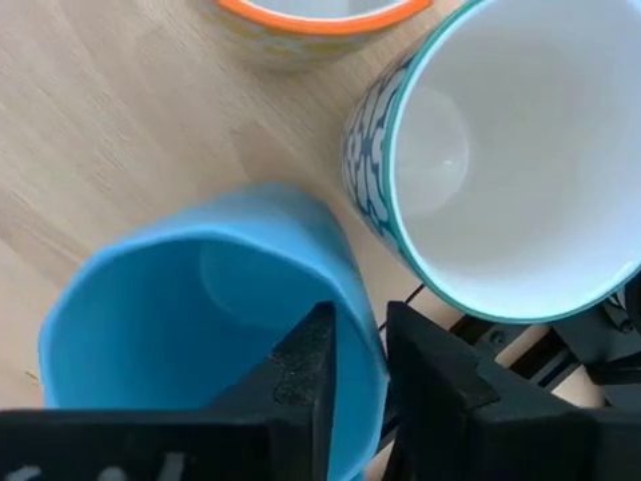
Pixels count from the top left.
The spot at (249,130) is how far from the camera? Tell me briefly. I'd say 8 in.
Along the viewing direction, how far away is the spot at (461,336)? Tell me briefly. Depth: 10 in.
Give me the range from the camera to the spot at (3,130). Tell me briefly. Approximately 8 in.
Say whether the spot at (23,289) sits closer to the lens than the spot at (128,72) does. No.
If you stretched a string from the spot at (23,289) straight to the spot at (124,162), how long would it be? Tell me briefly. approx 4 in
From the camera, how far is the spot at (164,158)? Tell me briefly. About 8 in from the camera.
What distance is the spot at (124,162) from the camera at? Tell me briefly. About 8 in.
